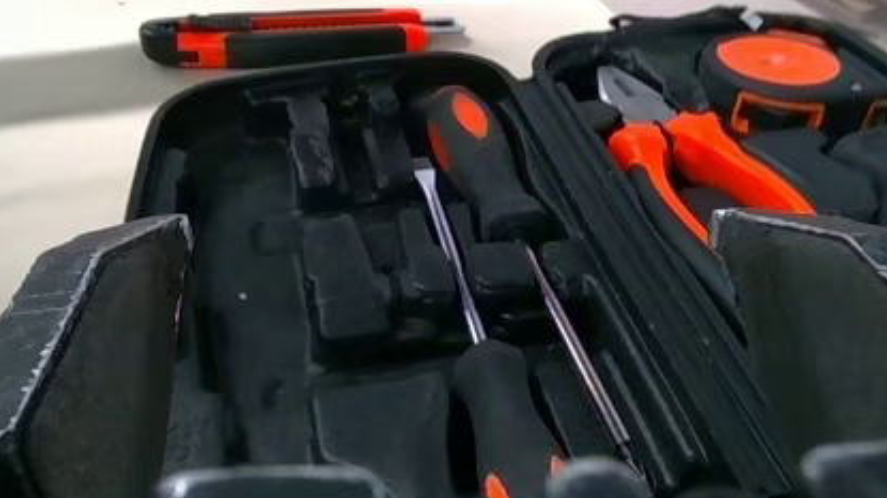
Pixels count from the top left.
What's the screwdriver handle @ (x=471, y=146)'s width? -> Approximately 0.9 inches.
What's the camera's distance to the screwdriver handle @ (x=471, y=146)? -> Approximately 11.8 inches.
